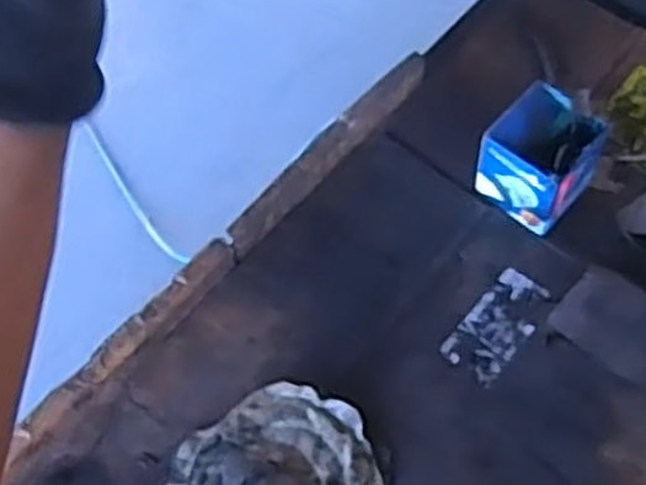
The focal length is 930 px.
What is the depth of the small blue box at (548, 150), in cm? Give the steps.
Endpoints: (576, 101), (495, 208)
Physical size: about 11.4 cm
Apparent size = sqrt((576 - 495)^2 + (208 - 101)^2) = 134 px
Depth = focal length * physical size / apparent size = 930 * 11.4 / 134 = 79.1 cm
